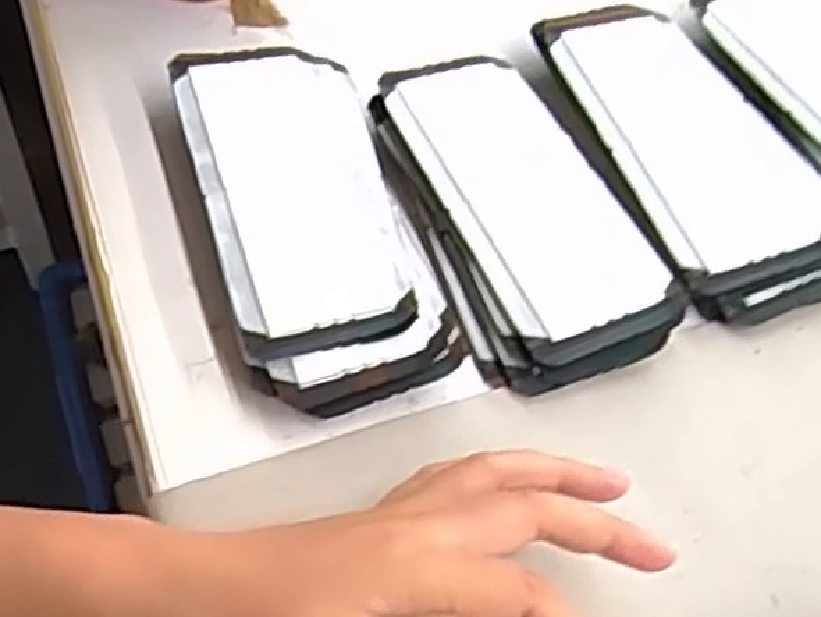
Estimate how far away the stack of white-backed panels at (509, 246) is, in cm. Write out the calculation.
Endpoints: (454, 60), (612, 370)
Actual size ≈ 15.4 cm
Size in the image = √((612 − 454)² + (370 − 60)²) = 348 px
Focal length ≈ 1030 px
Depth = focal length × actual size ÷ size in the image = 1030 × 15.4 ÷ 348 = 45.6 cm
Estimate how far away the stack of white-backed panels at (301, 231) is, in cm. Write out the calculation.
Endpoints: (253, 50), (370, 406)
Actual size ≈ 16.3 cm
Size in the image = √((370 − 253)² + (406 − 50)²) = 375 px
Depth = focal length × actual size ÷ size in the image = 1030 × 16.3 ÷ 375 = 44.8 cm
